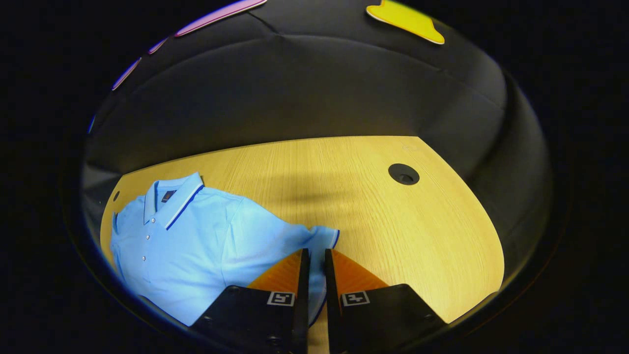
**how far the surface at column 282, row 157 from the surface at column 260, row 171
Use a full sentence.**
Between the surface at column 282, row 157 and the surface at column 260, row 171, the distance is 53 mm.

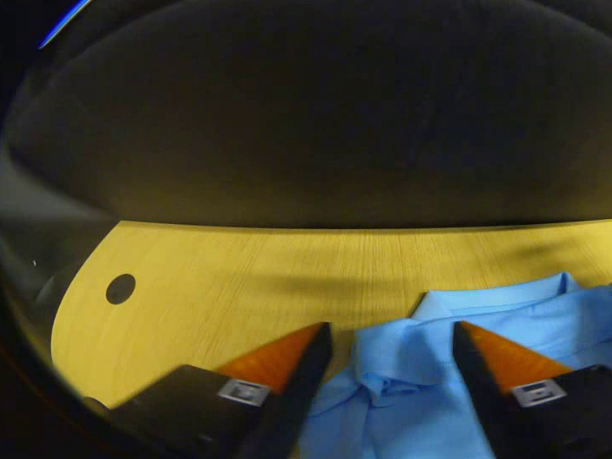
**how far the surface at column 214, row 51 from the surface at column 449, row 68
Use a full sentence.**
Between the surface at column 214, row 51 and the surface at column 449, row 68, the distance is 138 mm.

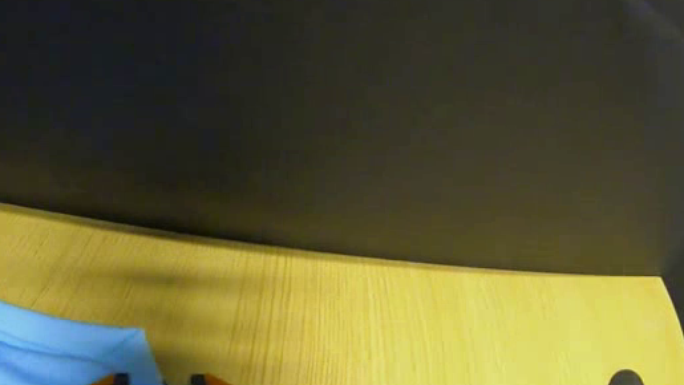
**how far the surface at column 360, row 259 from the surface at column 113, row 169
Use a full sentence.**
Between the surface at column 360, row 259 and the surface at column 113, row 169, the distance is 178 mm.

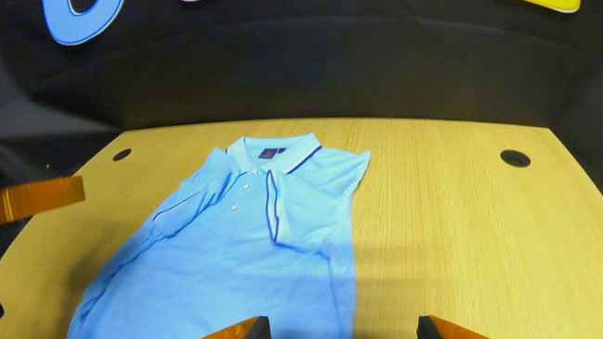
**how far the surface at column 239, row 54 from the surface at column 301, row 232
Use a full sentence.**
Between the surface at column 239, row 54 and the surface at column 301, row 232, the distance is 383 mm.

